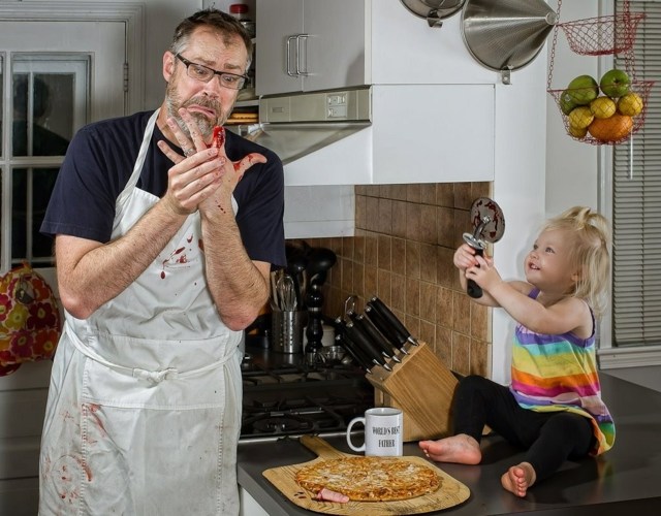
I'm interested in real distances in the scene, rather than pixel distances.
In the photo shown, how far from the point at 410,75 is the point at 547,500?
95 centimetres

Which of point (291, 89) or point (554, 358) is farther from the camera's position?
point (291, 89)

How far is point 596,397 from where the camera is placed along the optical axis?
215 cm

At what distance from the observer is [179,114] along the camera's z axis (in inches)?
77.0

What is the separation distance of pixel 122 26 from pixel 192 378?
1.65 m

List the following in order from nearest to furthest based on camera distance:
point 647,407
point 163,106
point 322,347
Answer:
point 163,106 → point 647,407 → point 322,347

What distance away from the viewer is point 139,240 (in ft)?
6.14

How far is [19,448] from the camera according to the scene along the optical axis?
3289 millimetres

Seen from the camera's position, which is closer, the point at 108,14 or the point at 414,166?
the point at 414,166

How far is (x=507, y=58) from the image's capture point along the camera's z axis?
2.28 m

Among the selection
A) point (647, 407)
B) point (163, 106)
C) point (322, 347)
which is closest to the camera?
point (163, 106)

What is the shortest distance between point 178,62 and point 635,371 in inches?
65.5

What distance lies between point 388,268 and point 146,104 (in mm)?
1020

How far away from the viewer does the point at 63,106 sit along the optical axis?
3.33 metres

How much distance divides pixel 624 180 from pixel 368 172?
3.15 ft

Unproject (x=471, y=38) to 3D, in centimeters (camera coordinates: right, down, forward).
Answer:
(31, -49, 227)

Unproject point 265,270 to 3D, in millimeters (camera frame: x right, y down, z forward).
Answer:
(-135, 27, 2135)

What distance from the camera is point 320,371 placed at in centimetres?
273

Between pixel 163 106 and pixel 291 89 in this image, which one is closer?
pixel 163 106

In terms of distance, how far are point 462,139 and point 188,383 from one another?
82 centimetres

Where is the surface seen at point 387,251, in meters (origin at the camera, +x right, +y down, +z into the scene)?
(0.17, -0.02, 2.99)

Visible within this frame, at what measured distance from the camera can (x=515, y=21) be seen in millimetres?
2199

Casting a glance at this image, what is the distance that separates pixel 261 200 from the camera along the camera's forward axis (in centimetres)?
216
